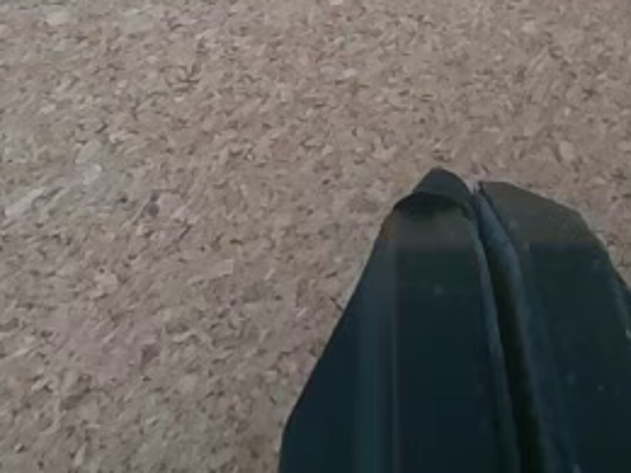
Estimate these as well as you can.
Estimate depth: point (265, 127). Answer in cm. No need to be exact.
about 13cm
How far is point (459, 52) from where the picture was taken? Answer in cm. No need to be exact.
about 13cm
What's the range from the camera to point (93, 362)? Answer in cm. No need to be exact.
about 11cm
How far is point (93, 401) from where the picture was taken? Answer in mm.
about 104mm
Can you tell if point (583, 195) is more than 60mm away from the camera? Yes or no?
yes
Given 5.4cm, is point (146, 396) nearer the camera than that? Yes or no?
no
